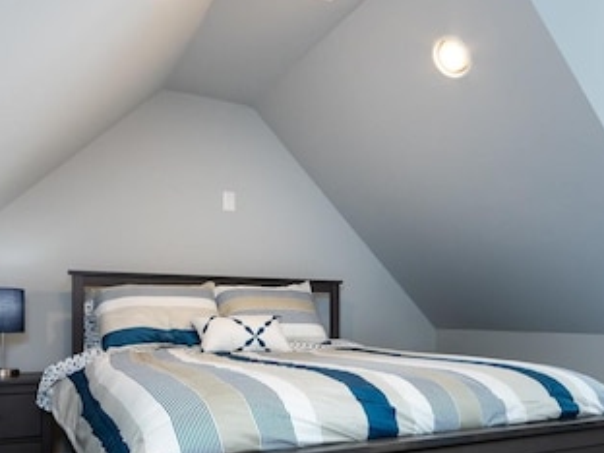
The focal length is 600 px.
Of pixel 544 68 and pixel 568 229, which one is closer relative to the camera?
pixel 544 68

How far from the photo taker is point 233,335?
2.74m

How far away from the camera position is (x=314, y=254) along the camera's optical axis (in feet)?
13.2

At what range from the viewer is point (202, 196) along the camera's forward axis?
12.2 ft

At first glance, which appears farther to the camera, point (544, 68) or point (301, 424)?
point (544, 68)

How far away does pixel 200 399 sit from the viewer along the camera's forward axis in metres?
1.29

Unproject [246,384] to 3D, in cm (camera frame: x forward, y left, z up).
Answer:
(143, 14, -39)

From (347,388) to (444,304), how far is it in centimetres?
280

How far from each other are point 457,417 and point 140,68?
84.5 inches

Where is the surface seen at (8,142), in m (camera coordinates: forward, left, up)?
(2.28, 1.07, 0.29)

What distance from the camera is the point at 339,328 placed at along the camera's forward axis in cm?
388

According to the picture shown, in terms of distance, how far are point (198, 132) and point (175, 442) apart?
2.82 meters

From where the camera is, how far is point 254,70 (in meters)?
3.48

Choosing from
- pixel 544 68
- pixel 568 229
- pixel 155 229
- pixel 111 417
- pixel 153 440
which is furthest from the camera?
pixel 155 229

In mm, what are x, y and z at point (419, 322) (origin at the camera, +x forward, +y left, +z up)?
(4370, -866, -724)

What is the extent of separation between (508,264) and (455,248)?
1.07 feet

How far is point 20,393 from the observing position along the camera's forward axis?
2.65m

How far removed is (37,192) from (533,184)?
8.32 ft

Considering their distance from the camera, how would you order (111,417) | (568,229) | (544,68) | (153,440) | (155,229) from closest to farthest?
(153,440) → (111,417) → (544,68) → (568,229) → (155,229)

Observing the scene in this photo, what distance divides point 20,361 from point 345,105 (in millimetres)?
2203

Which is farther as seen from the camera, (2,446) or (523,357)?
(523,357)

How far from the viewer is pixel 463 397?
156cm

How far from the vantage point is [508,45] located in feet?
8.11
